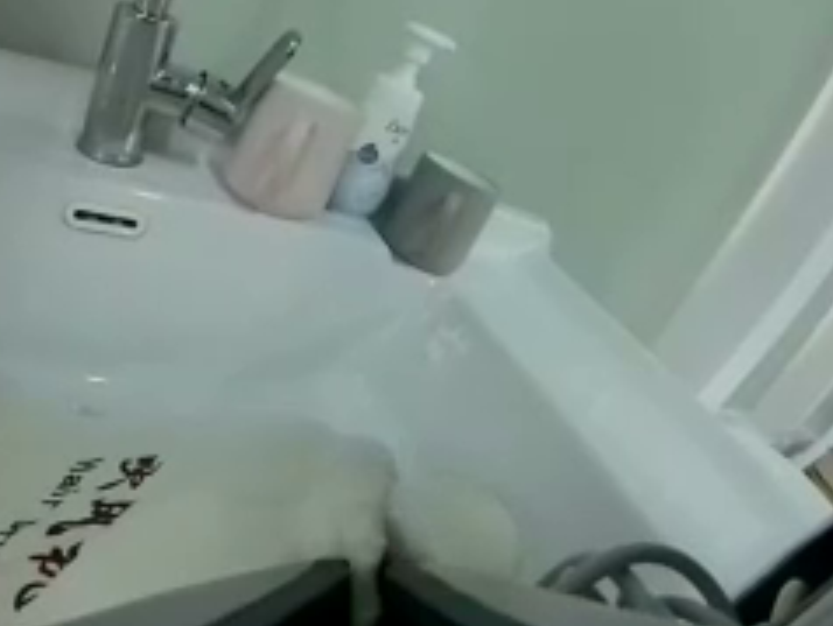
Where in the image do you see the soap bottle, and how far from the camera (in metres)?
407,113, 0.416 metres
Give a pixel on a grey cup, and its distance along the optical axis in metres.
442,215, 0.448 metres
